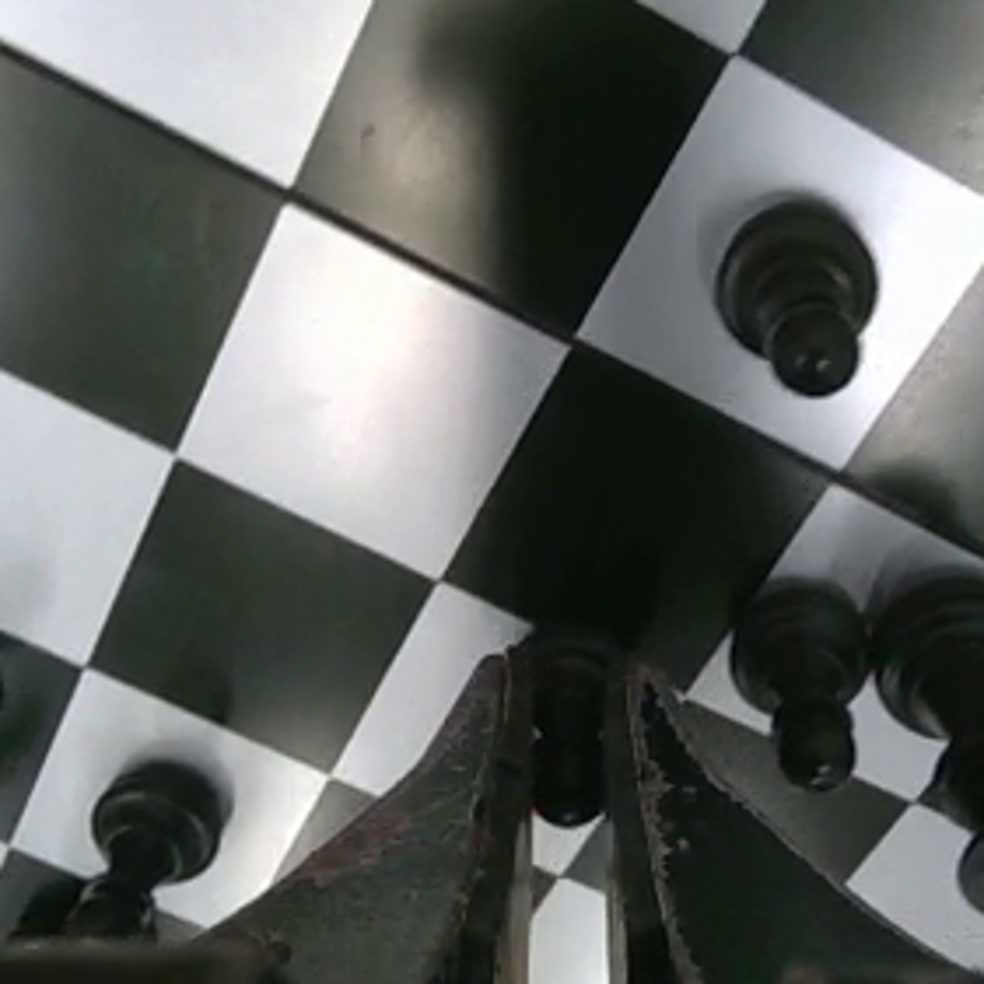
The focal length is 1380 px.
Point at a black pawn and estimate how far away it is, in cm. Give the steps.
Pixel: (803, 642)
Endpoints: (737, 686), (863, 686)
Size in the image = 863 - 737 = 126 px
Physical size ~ 1.4 cm
Distance from the camera = focal length * physical size / size in the image = 1380 * 1.4 / 126 = 15.3 cm
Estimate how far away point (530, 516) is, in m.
0.149
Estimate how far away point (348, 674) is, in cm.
16.0
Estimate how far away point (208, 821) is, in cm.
16.8
